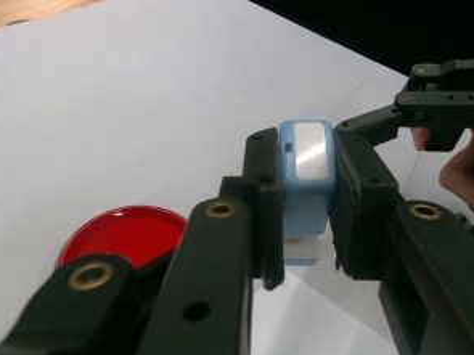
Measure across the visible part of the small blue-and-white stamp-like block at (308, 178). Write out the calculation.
Physical size: about 3.9 cm
Opposite edges: (306, 120), (311, 237)
Size in the image = sqrt((311 - 306)^2 + (237 - 120)^2) = 117 px
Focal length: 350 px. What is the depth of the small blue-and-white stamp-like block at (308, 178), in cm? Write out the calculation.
Distance = focal length * physical size / size in the image = 350 * 3.9 / 117 = 11.7 cm
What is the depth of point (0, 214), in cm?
20.2
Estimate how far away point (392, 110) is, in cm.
18.8
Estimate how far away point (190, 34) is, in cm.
38.9
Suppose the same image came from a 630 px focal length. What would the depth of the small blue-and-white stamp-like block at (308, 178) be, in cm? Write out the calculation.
Distance = focal length * physical size / size in the image = 630 * 3.9 / 117 = 21.0 cm
